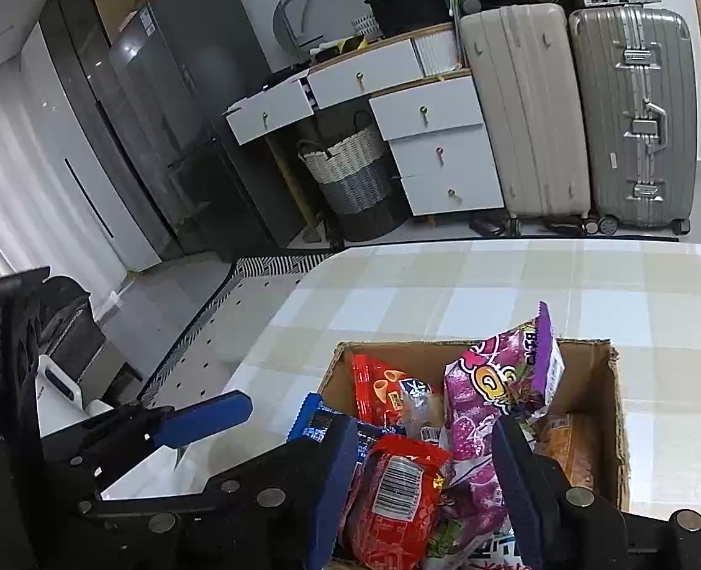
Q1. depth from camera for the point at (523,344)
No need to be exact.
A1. 19cm

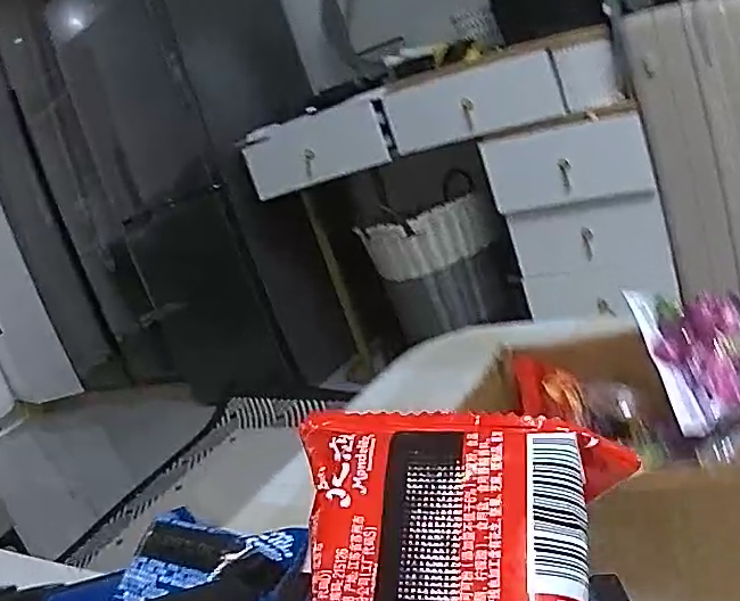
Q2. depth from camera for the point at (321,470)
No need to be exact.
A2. 12cm

